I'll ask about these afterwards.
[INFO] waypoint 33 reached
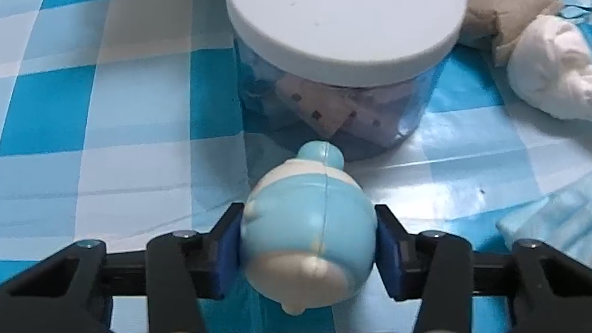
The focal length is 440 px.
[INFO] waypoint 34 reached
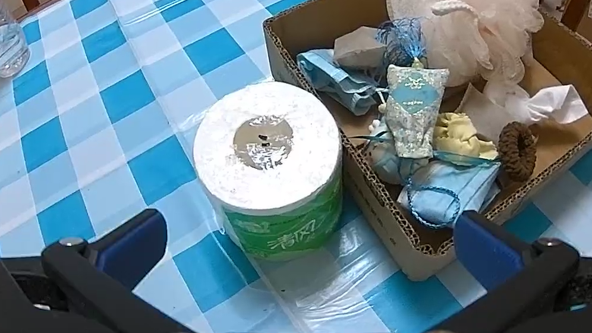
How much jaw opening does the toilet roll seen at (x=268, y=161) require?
The span of the toilet roll seen at (x=268, y=161) from edge to edge is 93 mm.
